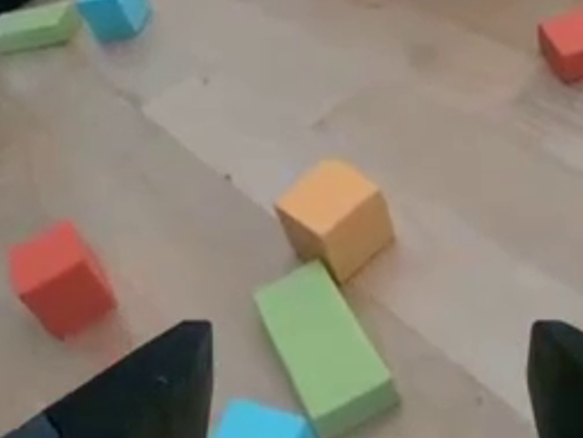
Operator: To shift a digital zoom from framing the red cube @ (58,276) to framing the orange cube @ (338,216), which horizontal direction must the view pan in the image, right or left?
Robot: Right.
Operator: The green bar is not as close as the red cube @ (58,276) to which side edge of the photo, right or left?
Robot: Left.
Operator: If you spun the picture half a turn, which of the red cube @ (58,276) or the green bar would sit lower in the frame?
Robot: The red cube.
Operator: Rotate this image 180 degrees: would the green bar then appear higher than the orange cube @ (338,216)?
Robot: Yes.
